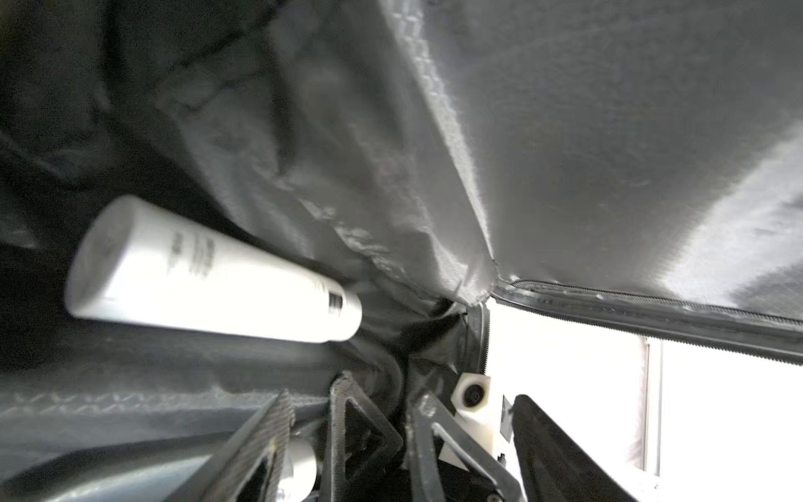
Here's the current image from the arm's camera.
Q: How big is the sideways gap from the hand to the white tube, and which way?
A: Left 7.2 cm
Q: For the next grasp on the black-lined luggage, shift left or shift right?
A: Right
Q: In the gripper's frame of reference, is the white tube up or down from the jaws' axis, and how much?
A: Up 3.0 cm
Q: Compute the distance along the gripper's forward axis from the finger tips to the white tube.
A: About 3.2 cm
Q: what's the forward distance to the black-lined luggage from the fingertips along the tool axis
A: About 4.3 cm
